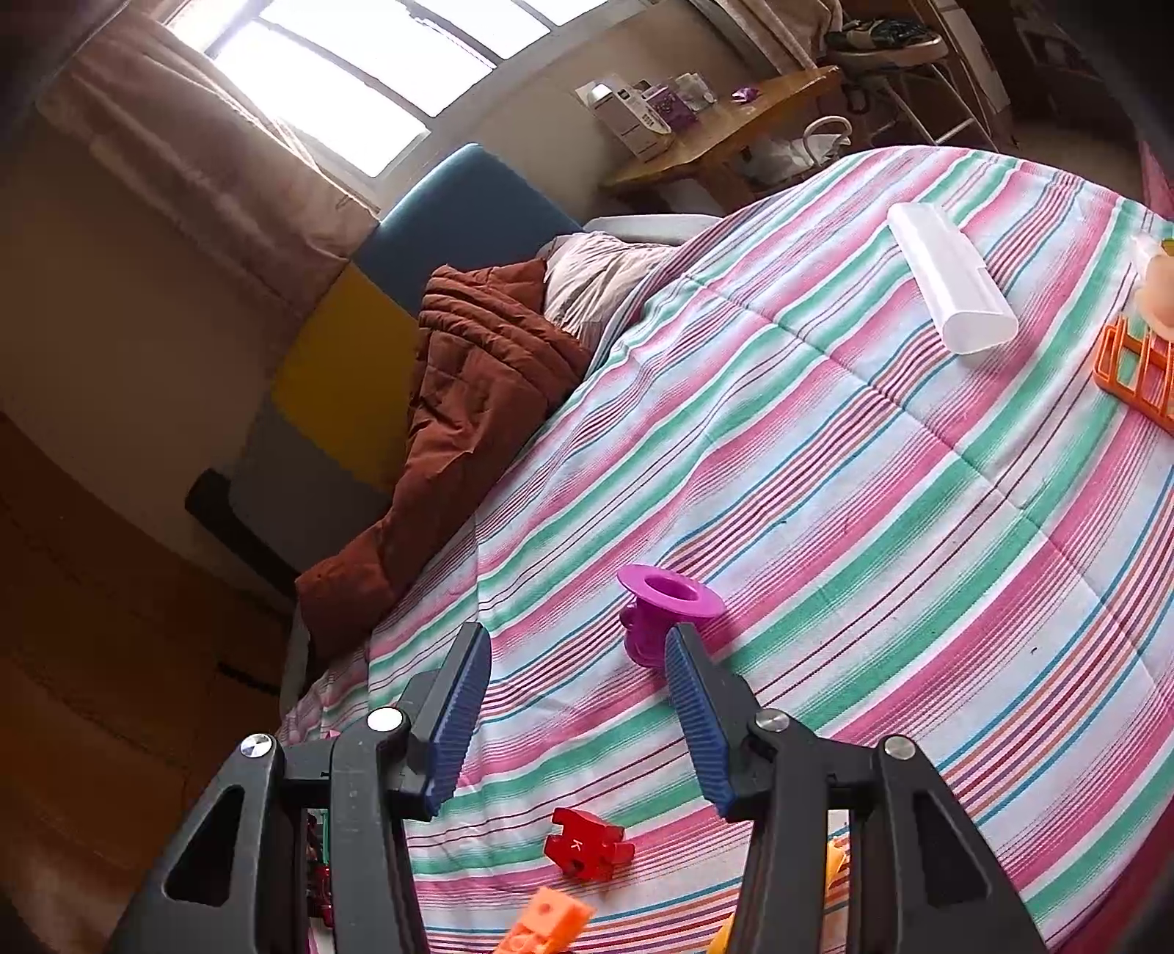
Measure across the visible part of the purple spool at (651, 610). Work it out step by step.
True size ≈ 4.4 cm
Edge pixels: (624, 638), (685, 577)
Size in the image = √((685 - 624)² + (638 - 577)²) = 86 px
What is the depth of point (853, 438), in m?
0.210
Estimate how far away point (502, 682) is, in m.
0.307
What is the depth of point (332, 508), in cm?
101.1
